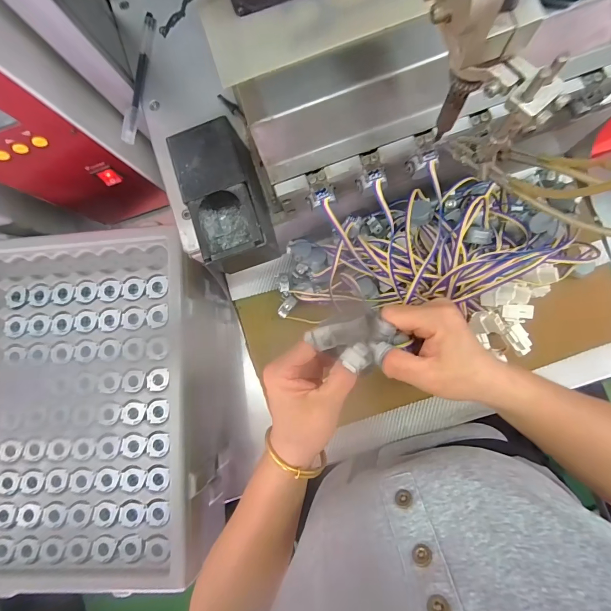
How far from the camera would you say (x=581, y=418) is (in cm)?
24.8

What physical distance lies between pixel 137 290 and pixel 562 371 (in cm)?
51.2

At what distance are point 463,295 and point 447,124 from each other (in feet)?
0.558

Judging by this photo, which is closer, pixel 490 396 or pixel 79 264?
pixel 490 396

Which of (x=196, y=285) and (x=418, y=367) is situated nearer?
(x=418, y=367)

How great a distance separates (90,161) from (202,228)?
198mm

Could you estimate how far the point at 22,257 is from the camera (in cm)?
43.6

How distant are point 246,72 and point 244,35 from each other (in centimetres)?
3.3

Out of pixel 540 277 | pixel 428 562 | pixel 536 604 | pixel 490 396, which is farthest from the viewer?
pixel 540 277

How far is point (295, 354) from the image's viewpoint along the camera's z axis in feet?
0.822

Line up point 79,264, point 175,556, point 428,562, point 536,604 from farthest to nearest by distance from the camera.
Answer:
point 79,264
point 175,556
point 428,562
point 536,604

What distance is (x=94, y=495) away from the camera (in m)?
0.398

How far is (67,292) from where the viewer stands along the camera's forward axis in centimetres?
42.3

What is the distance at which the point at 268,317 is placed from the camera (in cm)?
43.9

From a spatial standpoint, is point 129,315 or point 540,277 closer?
point 540,277

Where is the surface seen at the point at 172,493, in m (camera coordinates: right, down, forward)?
(-0.144, 0.204, 0.383)

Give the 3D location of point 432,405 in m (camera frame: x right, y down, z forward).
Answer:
(0.151, 0.117, 0.400)

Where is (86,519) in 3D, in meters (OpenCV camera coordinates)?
(-0.243, 0.237, 0.397)

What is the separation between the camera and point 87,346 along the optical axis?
16.26 inches

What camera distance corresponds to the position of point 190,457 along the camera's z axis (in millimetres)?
387

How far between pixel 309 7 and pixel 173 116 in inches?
7.22

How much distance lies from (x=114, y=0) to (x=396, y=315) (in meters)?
0.459

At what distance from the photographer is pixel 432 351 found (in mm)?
238
